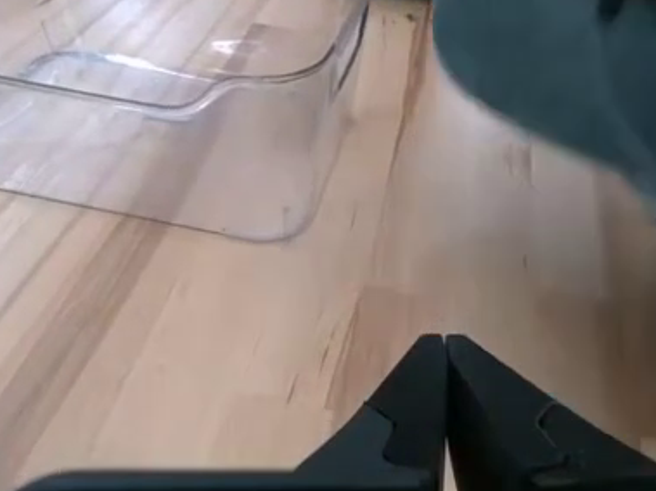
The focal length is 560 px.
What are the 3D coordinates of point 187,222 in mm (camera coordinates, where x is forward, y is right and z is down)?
(315, -74, -12)

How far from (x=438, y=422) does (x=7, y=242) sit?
0.292m

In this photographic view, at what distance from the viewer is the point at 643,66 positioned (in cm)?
19.6

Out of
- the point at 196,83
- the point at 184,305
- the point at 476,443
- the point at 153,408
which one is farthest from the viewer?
the point at 196,83

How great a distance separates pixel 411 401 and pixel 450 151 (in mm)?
317

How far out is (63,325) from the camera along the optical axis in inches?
10.56

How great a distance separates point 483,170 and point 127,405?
246 mm

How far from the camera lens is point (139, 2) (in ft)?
1.606

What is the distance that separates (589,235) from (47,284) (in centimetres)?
29.2

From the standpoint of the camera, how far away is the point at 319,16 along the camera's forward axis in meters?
0.492

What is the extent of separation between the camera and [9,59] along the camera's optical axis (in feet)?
1.380

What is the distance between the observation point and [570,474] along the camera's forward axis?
53mm

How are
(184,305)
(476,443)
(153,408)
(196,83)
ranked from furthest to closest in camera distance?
1. (196,83)
2. (184,305)
3. (153,408)
4. (476,443)

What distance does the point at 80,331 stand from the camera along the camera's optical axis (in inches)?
10.47

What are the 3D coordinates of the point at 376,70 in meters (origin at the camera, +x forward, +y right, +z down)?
(0.435, 0.039, -0.135)

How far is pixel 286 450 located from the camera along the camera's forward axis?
227mm

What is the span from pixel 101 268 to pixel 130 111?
3.18 inches

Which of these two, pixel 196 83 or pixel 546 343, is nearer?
pixel 546 343

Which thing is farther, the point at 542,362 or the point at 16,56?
the point at 16,56

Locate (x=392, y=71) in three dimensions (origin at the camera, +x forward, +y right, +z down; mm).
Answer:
(436, 51, -134)

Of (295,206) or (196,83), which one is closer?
(295,206)

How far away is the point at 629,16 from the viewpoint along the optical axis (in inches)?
7.76

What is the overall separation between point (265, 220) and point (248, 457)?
0.441 feet
